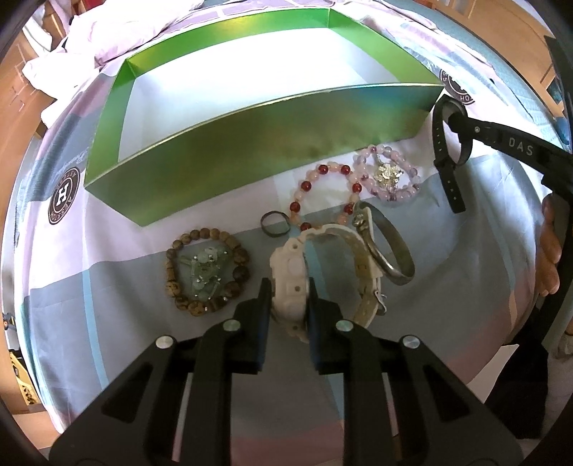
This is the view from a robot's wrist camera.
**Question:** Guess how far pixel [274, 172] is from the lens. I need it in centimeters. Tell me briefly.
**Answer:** Pixel [274, 172] appears at a camera distance of 16.2 centimeters.

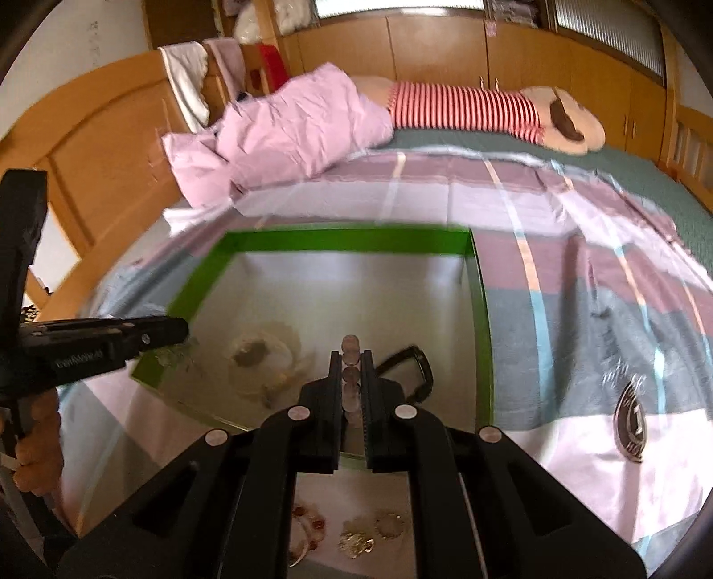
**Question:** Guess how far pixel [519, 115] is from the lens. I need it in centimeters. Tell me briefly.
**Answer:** Pixel [519, 115] appears at a camera distance of 62.4 centimeters.

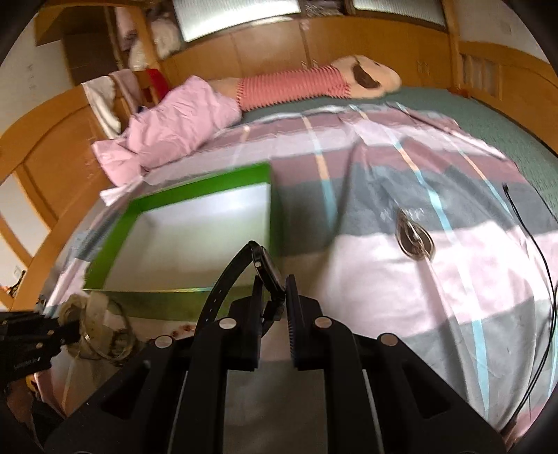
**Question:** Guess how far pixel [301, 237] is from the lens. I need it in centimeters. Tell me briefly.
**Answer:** Pixel [301, 237] appears at a camera distance of 28.3 centimeters.

